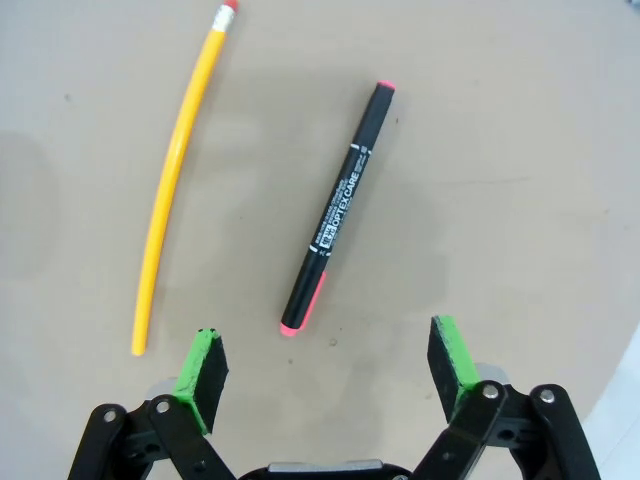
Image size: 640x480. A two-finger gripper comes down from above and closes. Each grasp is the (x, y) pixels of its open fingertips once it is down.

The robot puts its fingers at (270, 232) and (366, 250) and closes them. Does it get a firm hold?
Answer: Yes

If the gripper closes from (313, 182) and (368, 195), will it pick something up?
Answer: Yes

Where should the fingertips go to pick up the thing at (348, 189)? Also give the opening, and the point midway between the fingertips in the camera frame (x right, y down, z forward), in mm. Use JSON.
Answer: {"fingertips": [[299, 203], [361, 225]], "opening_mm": 32, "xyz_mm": [5, -17, 174]}

